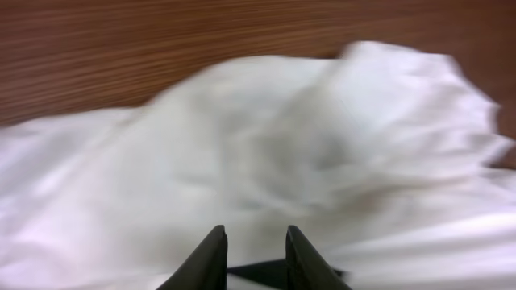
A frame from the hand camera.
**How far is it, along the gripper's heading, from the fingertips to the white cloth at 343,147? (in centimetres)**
8.8 centimetres along the approach axis.

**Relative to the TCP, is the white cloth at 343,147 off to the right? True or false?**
true

